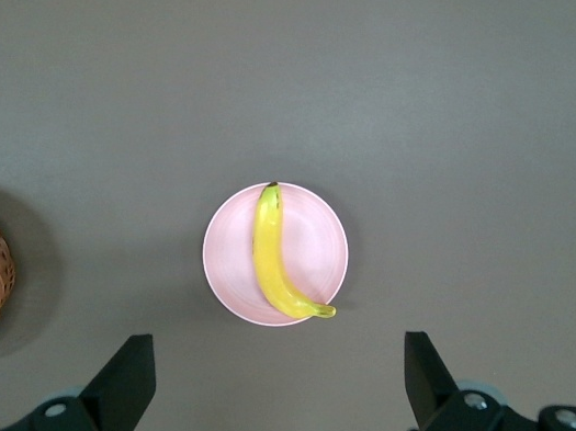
The off-center distance of the banana near column 277, row 285 from the gripper centerline is 2.6 centimetres left.
The pink plate near column 316, row 250 lies roughly 43.6 centimetres from the fingertips.
Measured along the approach axis, the fingertips are short of the banana near column 277, row 285 by 39.1 centimetres.
